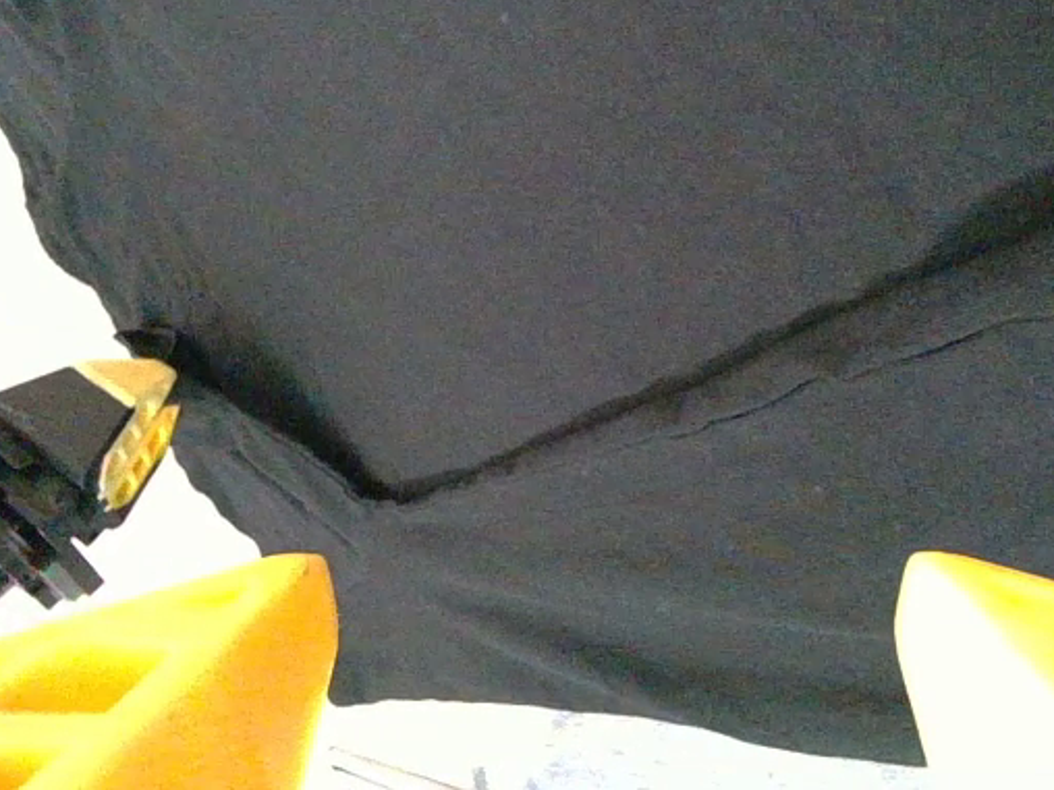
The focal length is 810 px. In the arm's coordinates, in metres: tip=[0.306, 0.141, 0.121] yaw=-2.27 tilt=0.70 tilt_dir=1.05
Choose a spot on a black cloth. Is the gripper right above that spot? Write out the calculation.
Black cloth: pixel (660, 214)
Going straight down, the gripper lands at: (949, 245)
Offset right in the image ≈ -0.069 m
Offset up in the image ≈ -0.015 m (as if seen from straight overhead; perspective puts the point's pixel above the landing spot)
Image right, in the arm's axes = (cos(yaw), sin(yaw)) = (cos(-2.27), sin(-2.27)) = (-0.644, -0.765)
Image up, in the arm's axes = (-sin(yaw), cos(yaw)) = (0.765, -0.644)
Move = offset right · image right + offset up · image up = -0.069 · (-0.644, -0.765) + (-0.015) · (0.765, -0.644) = (0.033, 0.062) m
Goal = tip + move = (0.306, 0.141) + (0.033, 0.062) = (0.339, 0.203) m
Distance to move = √(0.033² + 0.062²) = 0.070 m
Lined up (within 0.02 m)? 0.070 ≥ 0.02, so no
